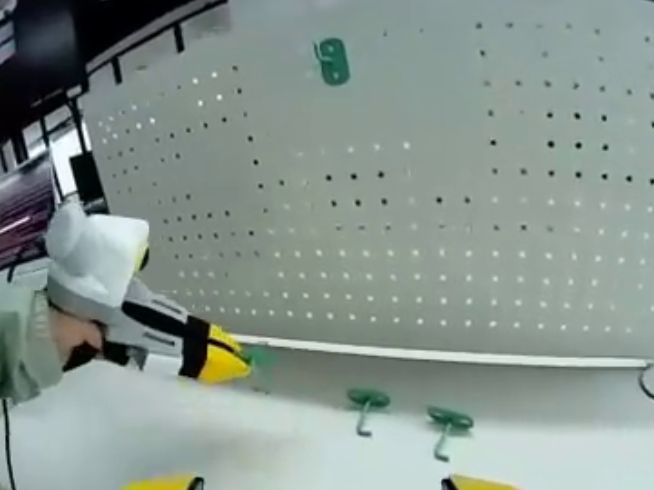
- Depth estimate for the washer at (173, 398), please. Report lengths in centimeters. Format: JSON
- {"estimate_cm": null}
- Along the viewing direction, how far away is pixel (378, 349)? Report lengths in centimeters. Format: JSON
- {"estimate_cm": 42.2}
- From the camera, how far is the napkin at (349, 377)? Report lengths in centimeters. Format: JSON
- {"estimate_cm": null}
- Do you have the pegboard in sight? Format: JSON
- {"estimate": true}
